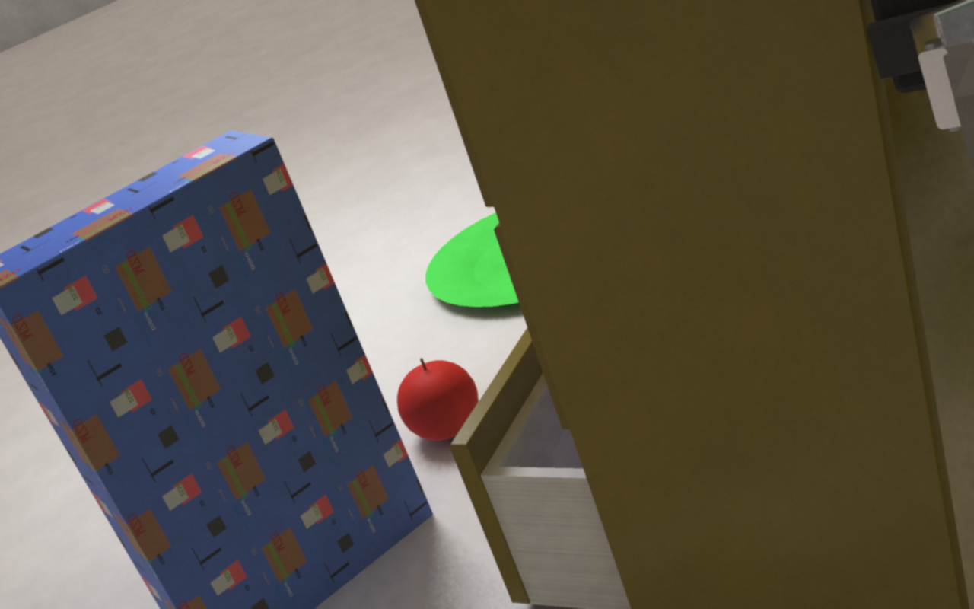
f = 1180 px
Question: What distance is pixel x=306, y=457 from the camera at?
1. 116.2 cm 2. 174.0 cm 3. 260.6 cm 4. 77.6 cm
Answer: 4. 77.6 cm

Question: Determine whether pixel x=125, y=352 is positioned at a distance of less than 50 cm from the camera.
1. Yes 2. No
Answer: 2. No

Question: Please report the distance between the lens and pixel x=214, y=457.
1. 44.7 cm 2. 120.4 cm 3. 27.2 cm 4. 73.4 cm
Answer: 4. 73.4 cm

